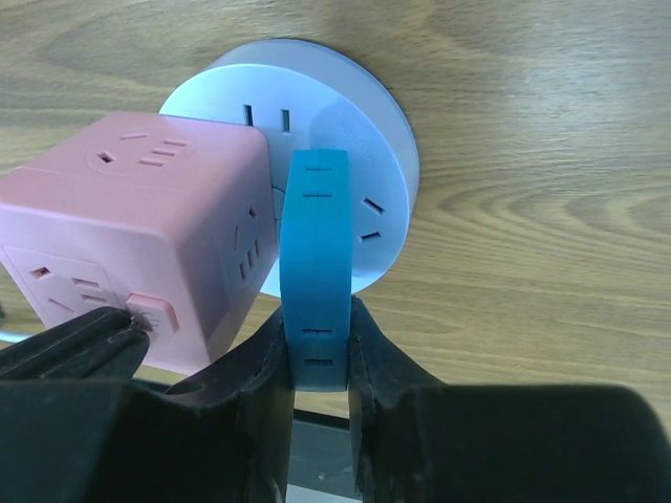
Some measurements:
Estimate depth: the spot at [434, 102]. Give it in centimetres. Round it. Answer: 14
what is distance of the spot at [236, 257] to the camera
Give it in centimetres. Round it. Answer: 13
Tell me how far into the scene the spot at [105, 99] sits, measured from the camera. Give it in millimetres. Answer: 176
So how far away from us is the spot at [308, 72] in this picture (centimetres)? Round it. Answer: 12
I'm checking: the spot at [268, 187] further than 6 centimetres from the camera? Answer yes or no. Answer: yes
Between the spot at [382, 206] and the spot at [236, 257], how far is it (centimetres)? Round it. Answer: 5
